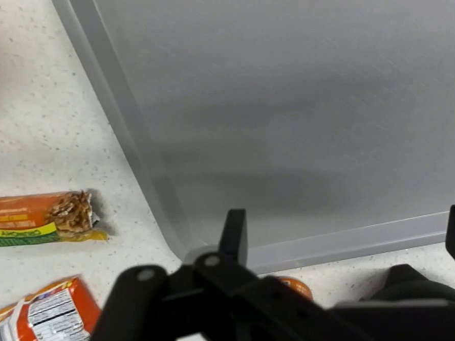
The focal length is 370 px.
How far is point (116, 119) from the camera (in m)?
0.276
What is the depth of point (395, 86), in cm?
27.7
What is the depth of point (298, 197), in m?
0.323
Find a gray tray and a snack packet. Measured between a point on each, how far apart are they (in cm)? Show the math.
Gray tray: at (338, 115), depth ≈ 28.8 cm
Snack packet: at (36, 219), depth ≈ 30.8 cm
Gap in the image plane ≈ 25.9 cm
Depth gap = 30.8 - 28.8 = 2.0 cm
Distance = sqrt(gap in the image plane^2 + depth gap^2) = sqrt(25.9^2 + 2.0^2) = 26.0 cm
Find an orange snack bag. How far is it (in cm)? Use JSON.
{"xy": [38, 330], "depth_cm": 35.7}
